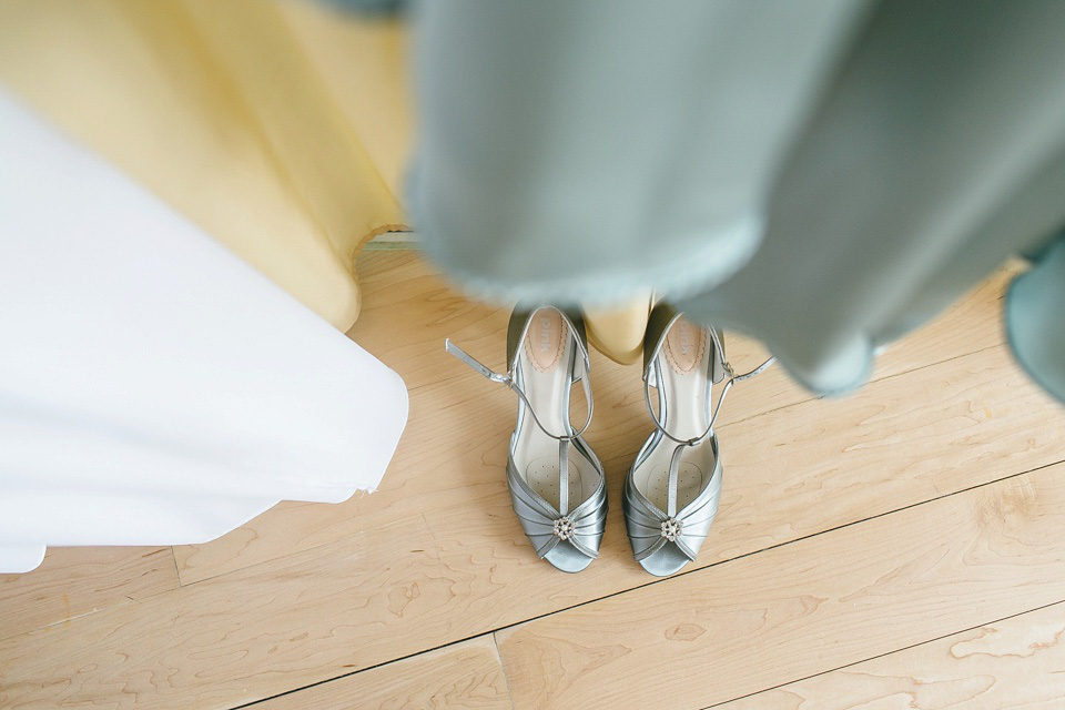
Measured across, the brand label inside shoe at (545, 340) comes to 3.2 centimeters.
Taking its longest dimension, the brand label inside shoe at (545, 340) measures about 5.3 centimeters.
From the shoe insole at (549, 409) to the peep toe shoe at (676, 444) it is 11.1 centimeters.
The longest side of the peep toe shoe at (676, 444) is approximately 21.4 centimeters.
